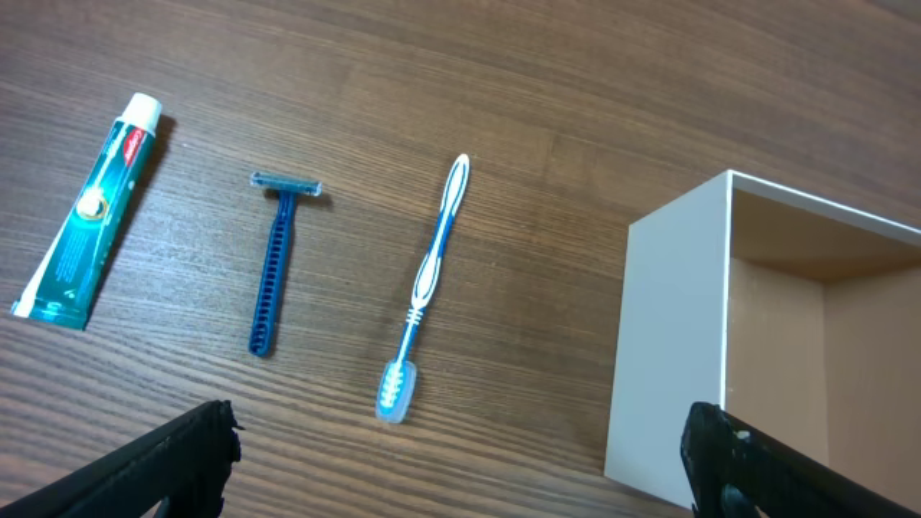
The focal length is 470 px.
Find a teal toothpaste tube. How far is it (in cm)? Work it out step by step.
Pixel: (55, 301)
Edge pixels: (45, 320), (159, 115)
Apparent size = sqrt((159 - 45)**2 + (320 - 115)**2) = 235 px
Real size ~ 13.6 cm
Depth = focal length * real size / apparent size = 470 * 13.6 / 235 = 27.2 cm
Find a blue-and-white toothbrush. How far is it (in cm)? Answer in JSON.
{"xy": [397, 380], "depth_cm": 27.5}
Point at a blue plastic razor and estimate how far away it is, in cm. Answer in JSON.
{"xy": [289, 186], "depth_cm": 29.5}
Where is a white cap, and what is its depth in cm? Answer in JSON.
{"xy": [141, 112], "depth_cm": 28.2}
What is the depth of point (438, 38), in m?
0.37
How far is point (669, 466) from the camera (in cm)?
24.3
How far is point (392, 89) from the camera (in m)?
0.35
